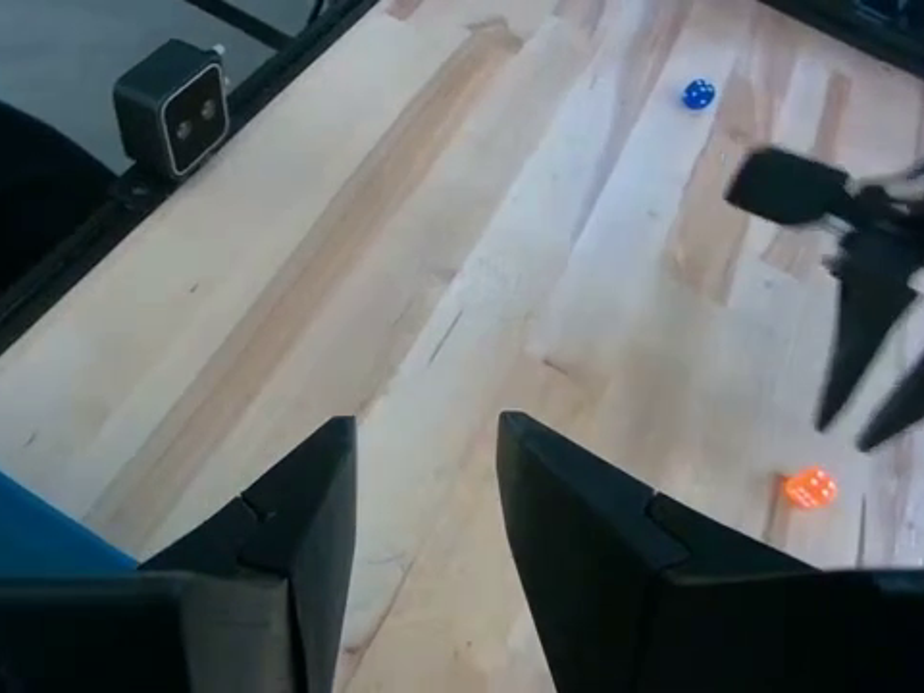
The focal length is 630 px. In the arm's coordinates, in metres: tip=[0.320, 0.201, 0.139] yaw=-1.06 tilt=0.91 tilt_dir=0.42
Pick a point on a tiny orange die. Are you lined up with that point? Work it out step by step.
Tiny orange die: at (807, 487)
Where the gripper would land, going straight down: (360, 596)
Gap right in the picture ≈ 0.209 m
Gap up in the picture ≈ 0.052 m
Picture right, in the arm's axes = (cos(yaw), sin(yaw)) = (cos(-1.06), sin(-1.06)) = (0.489, -0.872)
Picture up, in the arm's axes = (-sin(yaw), cos(yaw)) = (0.872, 0.489)
Move = gap right × picture right + gap up × picture up = 0.209 × (0.489, -0.872) + 0.052 × (0.872, 0.489) = (0.148, -0.157) m
Target = tip + move = (0.320, 0.201) + (0.148, -0.157) = (0.468, 0.044) m
Length of the move = √(0.148² + (-0.157)²) = 0.216 m
Lined up (within 0.02 m)? 0.216 ≥ 0.02, so no
